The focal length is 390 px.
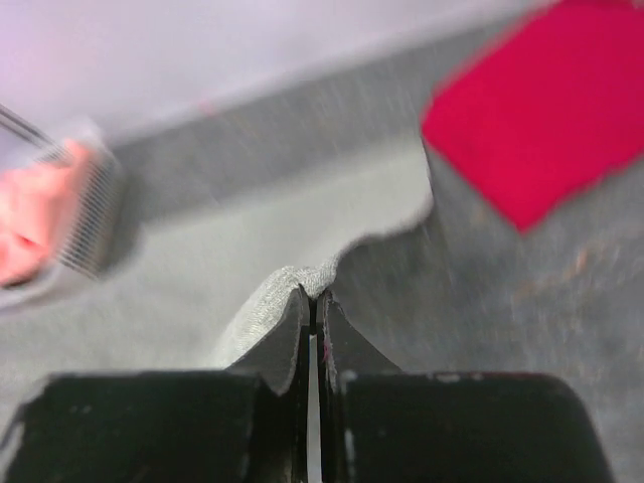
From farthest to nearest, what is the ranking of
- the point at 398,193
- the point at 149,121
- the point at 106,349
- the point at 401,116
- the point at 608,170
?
the point at 149,121 > the point at 106,349 > the point at 401,116 > the point at 398,193 > the point at 608,170

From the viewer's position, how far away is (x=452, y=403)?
1.28 inches

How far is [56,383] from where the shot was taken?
1.34 inches

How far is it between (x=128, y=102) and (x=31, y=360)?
0.526 metres

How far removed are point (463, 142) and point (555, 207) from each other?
133 mm

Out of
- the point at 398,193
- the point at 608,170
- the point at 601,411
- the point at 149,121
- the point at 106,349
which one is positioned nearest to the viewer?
the point at 601,411

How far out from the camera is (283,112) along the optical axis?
71.5cm

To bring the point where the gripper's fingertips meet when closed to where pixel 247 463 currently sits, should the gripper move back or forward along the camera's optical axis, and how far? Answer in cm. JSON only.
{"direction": "back", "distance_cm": 11.5}

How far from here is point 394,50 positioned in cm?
65.0

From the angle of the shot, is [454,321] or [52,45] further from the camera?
[52,45]

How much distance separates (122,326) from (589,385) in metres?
0.644

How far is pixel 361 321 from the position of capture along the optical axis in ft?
1.554

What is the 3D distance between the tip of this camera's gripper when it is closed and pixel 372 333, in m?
0.330

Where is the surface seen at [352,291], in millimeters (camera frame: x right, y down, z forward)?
(41, 61, 497)

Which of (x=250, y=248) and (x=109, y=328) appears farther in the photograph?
(x=109, y=328)

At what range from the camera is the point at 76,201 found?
65.3 centimetres

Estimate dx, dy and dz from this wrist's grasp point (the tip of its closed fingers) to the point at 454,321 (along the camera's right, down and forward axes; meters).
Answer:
(0.148, 0.065, 0.279)

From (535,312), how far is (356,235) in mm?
230

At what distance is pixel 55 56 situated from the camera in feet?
2.317

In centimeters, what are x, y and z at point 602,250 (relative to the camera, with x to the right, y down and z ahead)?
(28.7, 0.8, 39.6)

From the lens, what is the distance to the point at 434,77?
1.954 feet

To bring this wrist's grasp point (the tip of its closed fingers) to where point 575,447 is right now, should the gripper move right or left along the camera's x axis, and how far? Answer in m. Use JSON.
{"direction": "right", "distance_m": 0.022}

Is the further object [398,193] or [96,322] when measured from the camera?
[96,322]

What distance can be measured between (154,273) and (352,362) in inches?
25.96

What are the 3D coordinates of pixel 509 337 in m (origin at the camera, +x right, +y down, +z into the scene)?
(0.193, 0.097, 0.398)

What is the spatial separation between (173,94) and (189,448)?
84.5 cm

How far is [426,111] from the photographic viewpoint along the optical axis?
21.65 inches
